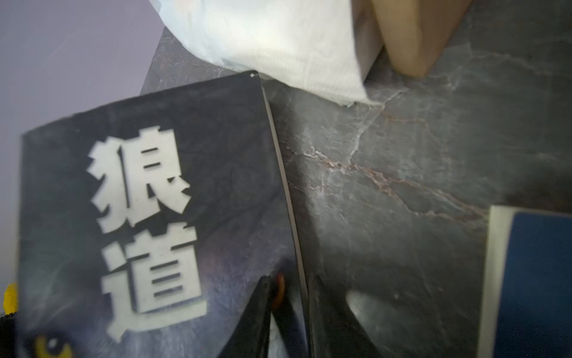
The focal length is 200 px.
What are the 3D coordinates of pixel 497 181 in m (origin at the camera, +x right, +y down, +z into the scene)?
(0.070, 0.003, 0.068)

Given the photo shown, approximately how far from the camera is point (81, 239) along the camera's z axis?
0.345ft

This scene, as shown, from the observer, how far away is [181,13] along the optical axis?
10.7 cm

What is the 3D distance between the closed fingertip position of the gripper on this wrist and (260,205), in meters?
0.039

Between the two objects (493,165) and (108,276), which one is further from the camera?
(108,276)

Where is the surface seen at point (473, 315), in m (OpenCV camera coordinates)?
(0.060, 0.044, 0.065)

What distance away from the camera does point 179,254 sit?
0.104 m

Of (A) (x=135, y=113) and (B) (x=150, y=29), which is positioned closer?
(A) (x=135, y=113)

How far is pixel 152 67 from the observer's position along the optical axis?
0.310m

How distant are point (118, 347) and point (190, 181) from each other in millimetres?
80

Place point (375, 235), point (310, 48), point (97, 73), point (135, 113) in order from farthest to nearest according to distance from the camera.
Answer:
point (97, 73), point (135, 113), point (375, 235), point (310, 48)

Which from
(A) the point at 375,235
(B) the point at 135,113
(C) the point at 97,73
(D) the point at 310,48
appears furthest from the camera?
(C) the point at 97,73

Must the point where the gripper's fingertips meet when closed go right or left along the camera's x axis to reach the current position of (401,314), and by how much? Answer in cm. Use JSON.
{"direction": "right", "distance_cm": 4.5}

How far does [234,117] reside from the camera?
0.377 ft

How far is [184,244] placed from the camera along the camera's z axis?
0.105 metres

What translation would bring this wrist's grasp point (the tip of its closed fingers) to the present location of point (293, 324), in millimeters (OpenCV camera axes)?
(3, 16, -1)

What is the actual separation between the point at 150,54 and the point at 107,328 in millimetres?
347

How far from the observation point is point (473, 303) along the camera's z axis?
0.066m

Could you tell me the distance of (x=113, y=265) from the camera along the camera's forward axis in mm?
103

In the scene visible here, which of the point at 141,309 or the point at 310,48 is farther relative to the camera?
the point at 141,309

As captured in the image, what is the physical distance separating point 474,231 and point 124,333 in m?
0.156

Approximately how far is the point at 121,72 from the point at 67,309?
326 millimetres

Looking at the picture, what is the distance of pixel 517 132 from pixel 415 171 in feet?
0.104

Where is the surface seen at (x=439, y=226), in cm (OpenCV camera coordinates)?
(5.6, 1.9, 7.5)

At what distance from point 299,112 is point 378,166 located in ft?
0.186

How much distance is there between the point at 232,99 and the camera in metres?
0.118

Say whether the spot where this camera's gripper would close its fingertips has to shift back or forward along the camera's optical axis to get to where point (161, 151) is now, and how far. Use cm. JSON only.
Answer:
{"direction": "forward", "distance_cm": 1.8}
